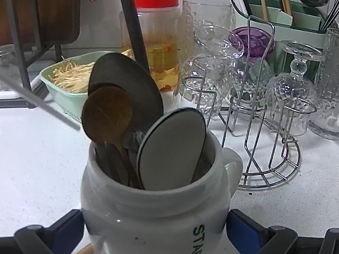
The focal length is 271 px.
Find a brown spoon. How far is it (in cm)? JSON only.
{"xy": [107, 116], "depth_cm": 11.0}
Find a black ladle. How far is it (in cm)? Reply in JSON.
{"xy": [126, 84], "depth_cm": 10.6}
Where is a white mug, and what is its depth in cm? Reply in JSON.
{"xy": [152, 216], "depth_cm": 10.3}
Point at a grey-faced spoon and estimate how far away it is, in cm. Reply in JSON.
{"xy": [171, 149], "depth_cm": 11.4}
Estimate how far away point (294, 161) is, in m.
0.32
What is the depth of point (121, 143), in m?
0.12
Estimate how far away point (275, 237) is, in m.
0.08
